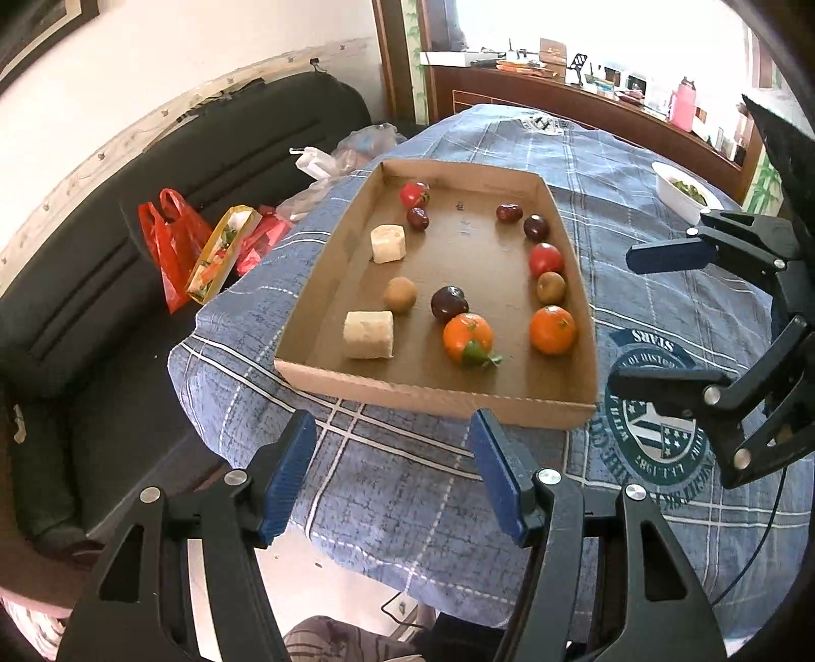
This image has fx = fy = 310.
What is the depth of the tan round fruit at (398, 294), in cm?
23.2
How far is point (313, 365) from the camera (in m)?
0.224
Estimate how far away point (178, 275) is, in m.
0.773
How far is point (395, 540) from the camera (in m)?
0.155
